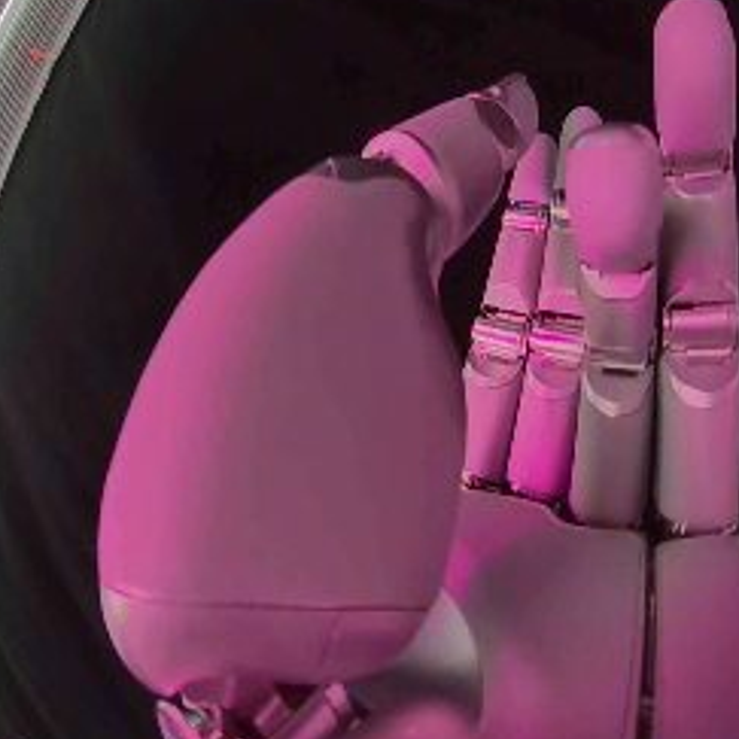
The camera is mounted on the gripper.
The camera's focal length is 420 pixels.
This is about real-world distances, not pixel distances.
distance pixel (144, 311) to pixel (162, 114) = 32.9 cm
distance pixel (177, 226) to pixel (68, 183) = 39.1 cm
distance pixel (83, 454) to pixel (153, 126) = 56.7 cm
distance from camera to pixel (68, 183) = 81.1 cm
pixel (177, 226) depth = 72.0 cm
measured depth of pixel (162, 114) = 74.1 cm
